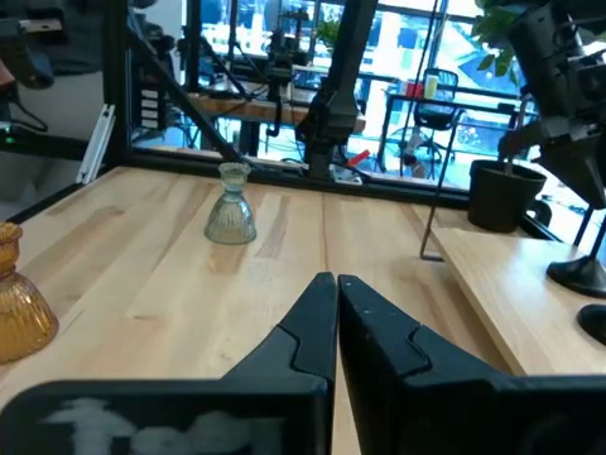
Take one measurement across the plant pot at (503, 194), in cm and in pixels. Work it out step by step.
Actual span ≈ 9.5 cm
Edges: (470, 190), (529, 203)
Apparent span = sqrt((529 - 470)^2 + (203 - 190)^2) = 60 px
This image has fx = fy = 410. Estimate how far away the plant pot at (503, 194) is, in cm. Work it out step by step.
Distance = focal length * actual span / apparent span = 410 * 9.5 / 60 = 64.9 cm
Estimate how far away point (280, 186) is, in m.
0.77
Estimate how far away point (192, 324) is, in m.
0.37
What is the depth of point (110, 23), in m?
0.67
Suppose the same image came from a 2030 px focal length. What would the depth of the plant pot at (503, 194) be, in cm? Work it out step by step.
Distance = focal length * actual span / apparent span = 2030 * 9.5 / 60 = 321.4 cm
